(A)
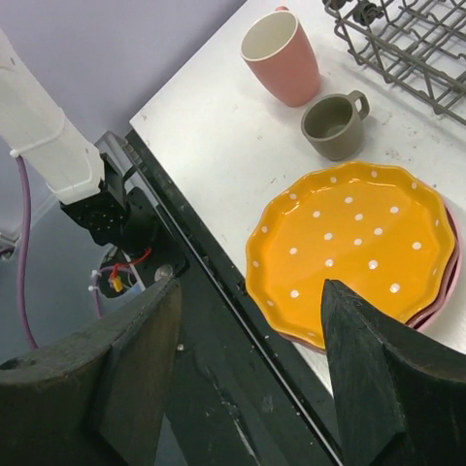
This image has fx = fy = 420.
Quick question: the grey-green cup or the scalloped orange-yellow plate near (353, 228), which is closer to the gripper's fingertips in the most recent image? scalloped orange-yellow plate
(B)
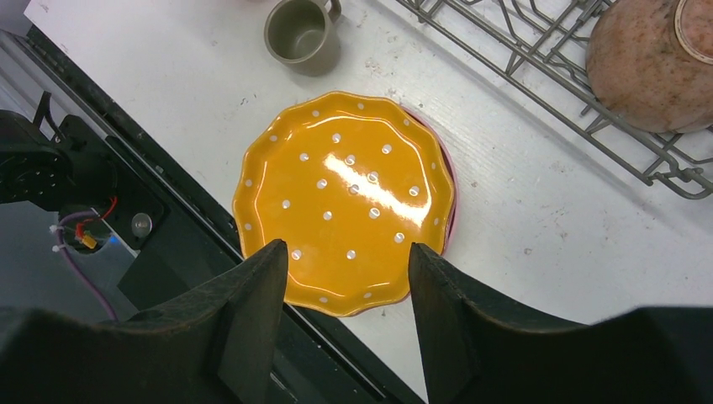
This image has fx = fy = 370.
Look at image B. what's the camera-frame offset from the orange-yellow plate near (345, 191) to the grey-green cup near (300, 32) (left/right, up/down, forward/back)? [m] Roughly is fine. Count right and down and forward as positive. [-0.05, -0.17, +0.05]
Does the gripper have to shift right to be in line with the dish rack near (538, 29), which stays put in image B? Yes
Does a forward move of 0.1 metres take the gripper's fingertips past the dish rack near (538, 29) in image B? No
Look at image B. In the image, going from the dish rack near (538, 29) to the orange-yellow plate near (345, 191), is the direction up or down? down
